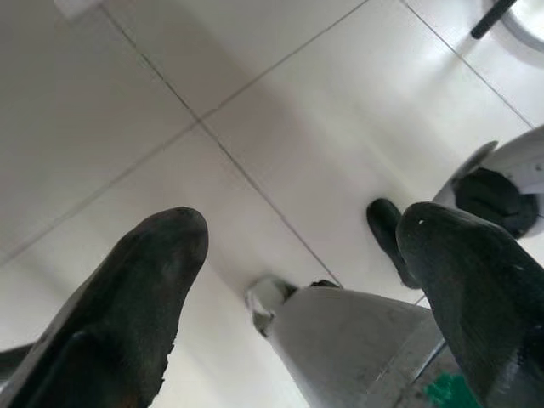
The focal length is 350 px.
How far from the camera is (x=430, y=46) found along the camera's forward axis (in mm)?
785

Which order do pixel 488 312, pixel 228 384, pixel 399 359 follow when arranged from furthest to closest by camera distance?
pixel 228 384
pixel 399 359
pixel 488 312

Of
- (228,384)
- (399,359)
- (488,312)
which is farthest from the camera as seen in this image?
(228,384)

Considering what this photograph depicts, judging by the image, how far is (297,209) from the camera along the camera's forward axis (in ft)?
2.231

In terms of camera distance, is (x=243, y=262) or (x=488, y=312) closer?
(x=488, y=312)

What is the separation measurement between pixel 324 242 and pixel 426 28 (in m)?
0.552

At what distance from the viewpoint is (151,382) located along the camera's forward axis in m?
0.069

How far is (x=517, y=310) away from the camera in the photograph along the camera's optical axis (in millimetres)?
58

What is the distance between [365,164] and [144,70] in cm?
49.6

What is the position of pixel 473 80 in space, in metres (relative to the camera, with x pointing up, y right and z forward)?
(0.271, 0.441, 0.771)

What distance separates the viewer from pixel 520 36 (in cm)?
81.7

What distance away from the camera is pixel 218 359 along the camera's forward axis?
599 mm

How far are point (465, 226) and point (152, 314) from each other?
68 mm

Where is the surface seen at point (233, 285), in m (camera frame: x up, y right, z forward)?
(-0.152, -0.078, 0.632)

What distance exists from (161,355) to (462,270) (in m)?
0.066

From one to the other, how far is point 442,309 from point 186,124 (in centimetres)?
66.2

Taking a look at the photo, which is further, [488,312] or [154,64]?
[154,64]

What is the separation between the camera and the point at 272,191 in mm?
682

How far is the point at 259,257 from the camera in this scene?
650mm

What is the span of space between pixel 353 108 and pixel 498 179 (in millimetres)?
445

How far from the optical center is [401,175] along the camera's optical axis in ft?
2.359

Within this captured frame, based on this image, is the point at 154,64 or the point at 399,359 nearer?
the point at 399,359

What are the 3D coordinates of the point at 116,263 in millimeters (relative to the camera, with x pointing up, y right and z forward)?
(-12, -31, 66)
